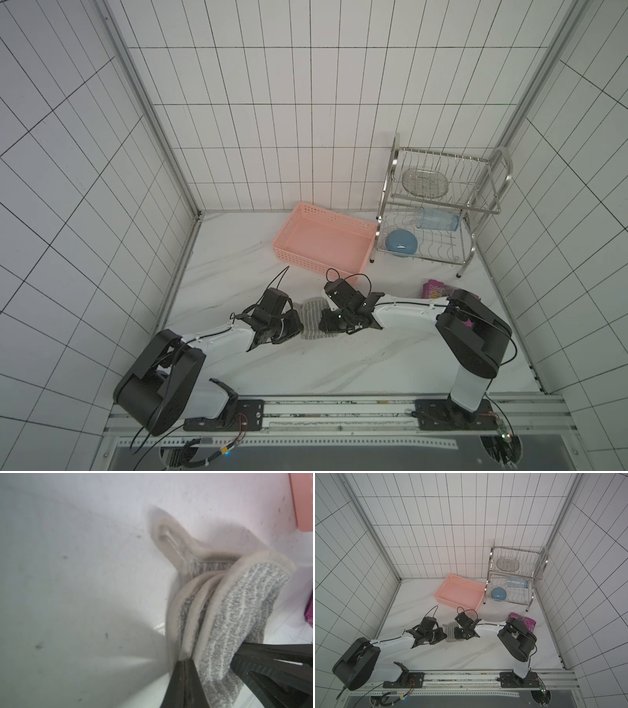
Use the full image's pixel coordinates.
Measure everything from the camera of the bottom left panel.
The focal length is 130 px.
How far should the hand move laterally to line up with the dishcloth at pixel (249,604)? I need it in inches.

2.3 in right

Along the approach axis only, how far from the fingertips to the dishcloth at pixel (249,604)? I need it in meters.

About 0.025 m

